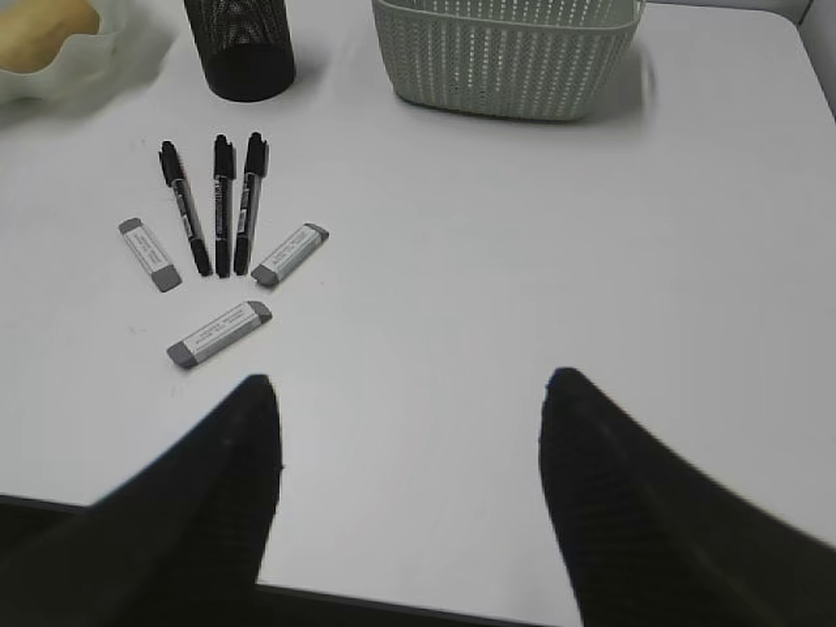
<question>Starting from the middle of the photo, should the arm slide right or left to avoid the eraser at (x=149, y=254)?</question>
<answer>right</answer>
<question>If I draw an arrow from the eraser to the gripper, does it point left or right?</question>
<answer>right</answer>
